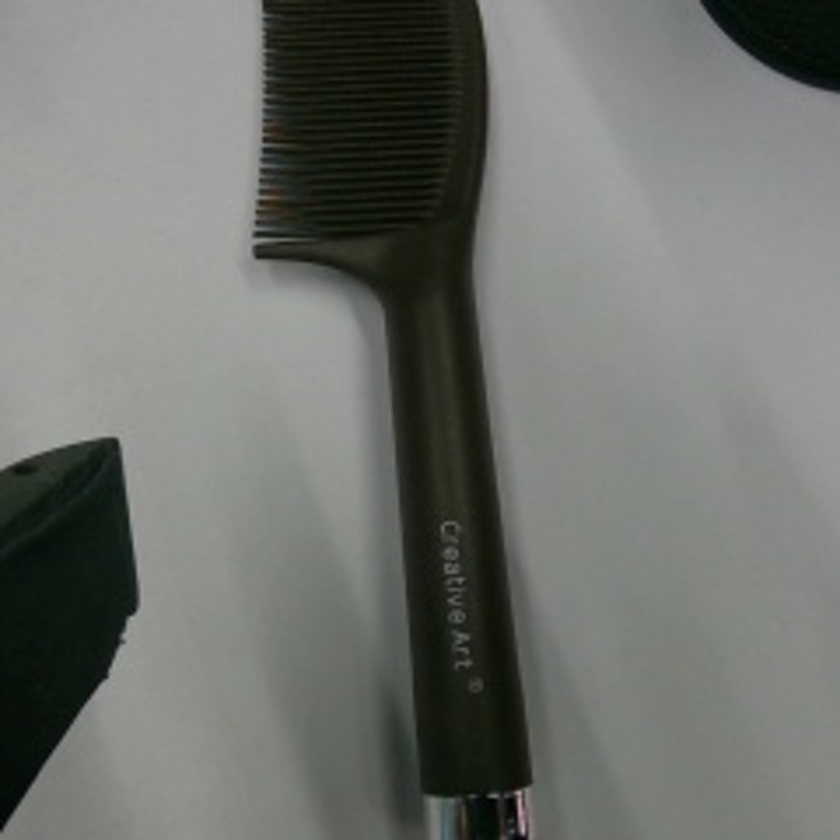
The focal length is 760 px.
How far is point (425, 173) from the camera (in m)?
0.167
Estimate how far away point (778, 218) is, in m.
0.184
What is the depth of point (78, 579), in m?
0.075
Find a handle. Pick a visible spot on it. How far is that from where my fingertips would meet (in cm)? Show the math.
Where the fingertips would meet: at (496, 463), depth: about 11.2 cm
Handle: at (467, 663), depth: about 12.7 cm
Ahead = object depth - fingertip depth = 12.7 - 11.2 = 1.5 cm
Right of the fingertips: about -0.4 cm
Down from the fingertips: about 3.4 cm
Straight-line distance = sqrt(ahead^2 + right^2 + down^2) = sqrt(1.5^2 + (-0.4)^2 + 3.4^2) = 3.7 cm
